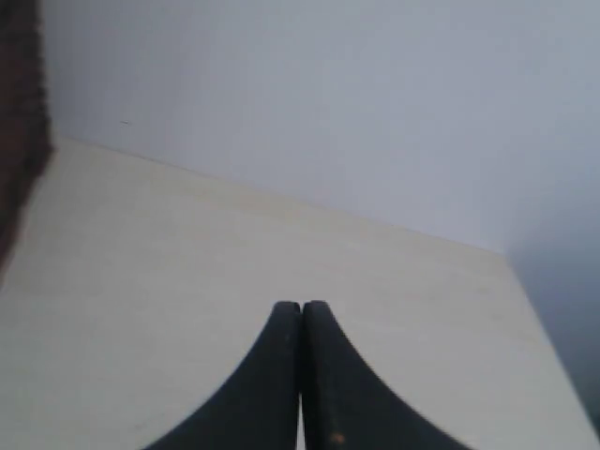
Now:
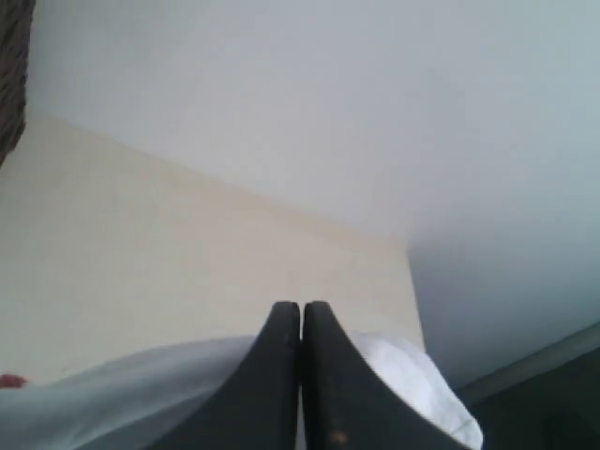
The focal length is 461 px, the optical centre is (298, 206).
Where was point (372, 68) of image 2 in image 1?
[467, 23]
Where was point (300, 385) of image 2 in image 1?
on the gripper
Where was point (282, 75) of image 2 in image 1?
[355, 45]
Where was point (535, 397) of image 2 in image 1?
out of view
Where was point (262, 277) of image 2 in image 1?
[347, 295]
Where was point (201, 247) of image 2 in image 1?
[271, 263]
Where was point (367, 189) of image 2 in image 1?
[459, 182]
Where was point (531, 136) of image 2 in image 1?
out of view
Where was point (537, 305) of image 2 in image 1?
out of view
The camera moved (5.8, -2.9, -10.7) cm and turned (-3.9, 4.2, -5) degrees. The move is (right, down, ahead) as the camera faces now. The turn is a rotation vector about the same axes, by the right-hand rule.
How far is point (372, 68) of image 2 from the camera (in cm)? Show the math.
Match in image 1: (467, 23)
Lens distortion: small
Without the rotation = (467, 23) rotated by (3.9, -4.2, 5) degrees = (450, 5)
Parallax in x = 450 - 372 = 78 px
Pixels from centre = 450 - 298 = 152 px
Depth = (focal length × move right - pixels from centre × move ahead) / parallax = (461 × 5.8 - 152 × (-10.7)) / 78 = (2673.8 - (-1626.4)) / 78 = 4300.2 / 78 = 55.1 cm
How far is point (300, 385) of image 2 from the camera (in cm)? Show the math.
Match in image 1: it moves with the camera, so can't triangulate
Depth ≈ 10.3 cm
